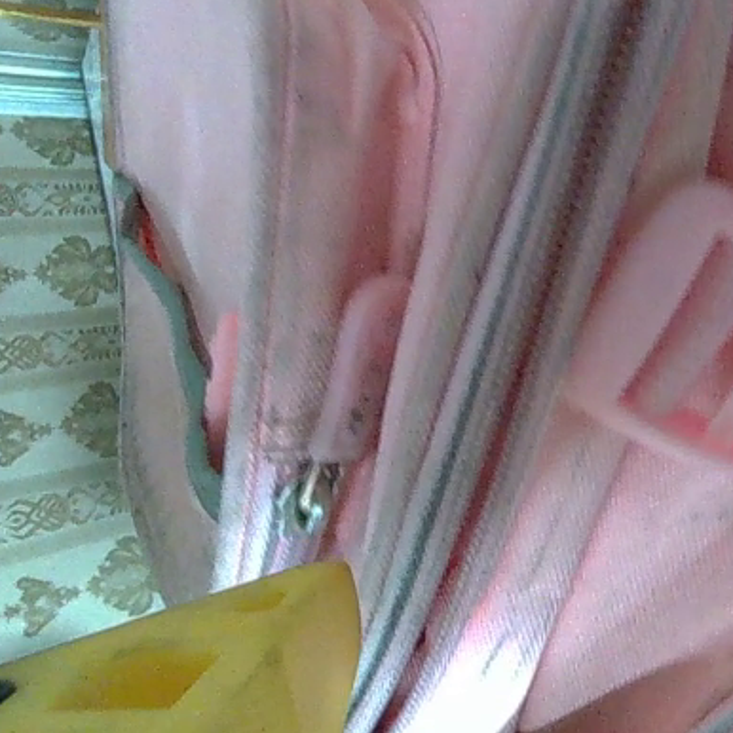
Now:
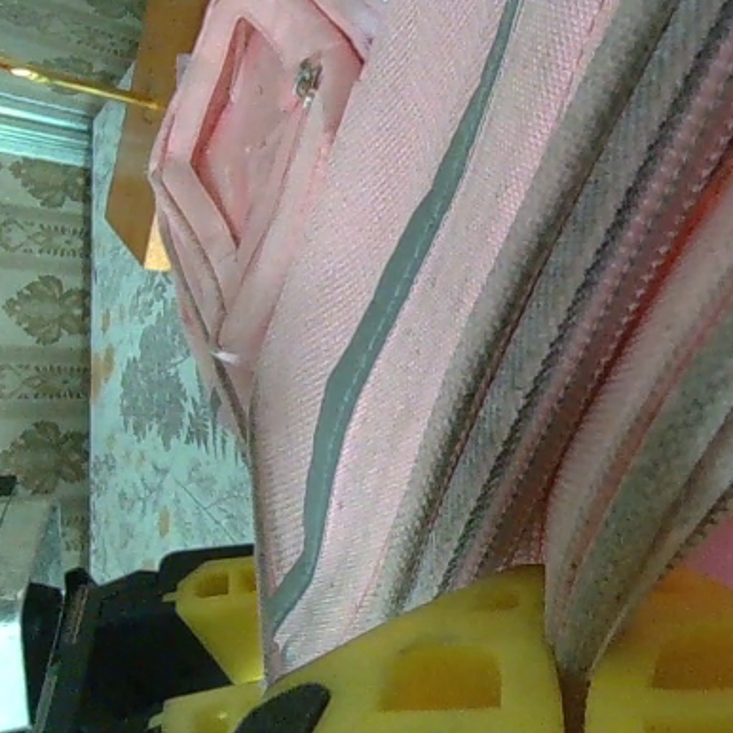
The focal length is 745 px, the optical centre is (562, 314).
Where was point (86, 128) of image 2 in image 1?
[77, 75]
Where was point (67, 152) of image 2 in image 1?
[65, 105]
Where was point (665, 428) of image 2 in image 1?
moved
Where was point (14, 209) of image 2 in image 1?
[24, 172]
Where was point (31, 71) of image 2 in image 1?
out of view
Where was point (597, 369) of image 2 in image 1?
moved
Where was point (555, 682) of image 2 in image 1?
on the gripper
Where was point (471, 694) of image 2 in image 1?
on the gripper
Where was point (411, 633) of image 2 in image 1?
on the gripper
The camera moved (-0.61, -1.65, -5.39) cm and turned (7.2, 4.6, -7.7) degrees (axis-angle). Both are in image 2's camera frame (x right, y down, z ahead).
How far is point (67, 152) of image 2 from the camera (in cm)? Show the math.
In image 1: (65, 105)
Lens distortion: too large to triangulate
Depth ≈ 74.6 cm
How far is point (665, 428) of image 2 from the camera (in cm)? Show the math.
In image 1: it moved, so can't triangulate
Depth ≈ 6.3 cm
